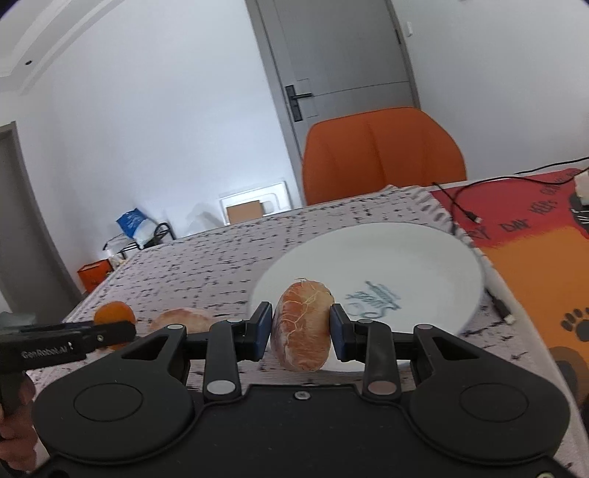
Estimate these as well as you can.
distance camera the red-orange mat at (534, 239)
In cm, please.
The camera is separated from the red-orange mat at (534, 239) by 25.5 centimetres.
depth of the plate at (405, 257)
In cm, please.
In this image, the depth of the plate at (405, 257) is roughly 27.3 centimetres.
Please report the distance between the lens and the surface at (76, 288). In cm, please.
The surface at (76, 288) is at a depth of 203.7 centimetres.
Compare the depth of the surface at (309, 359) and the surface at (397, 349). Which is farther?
Depth comparison of the surface at (309, 359) and the surface at (397, 349): the farther is the surface at (309, 359).
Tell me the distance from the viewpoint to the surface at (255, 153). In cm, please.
The surface at (255, 153) sits 164.9 centimetres from the camera.
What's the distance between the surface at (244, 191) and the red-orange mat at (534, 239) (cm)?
The distance separating the surface at (244, 191) and the red-orange mat at (534, 239) is roughly 168.1 centimetres.
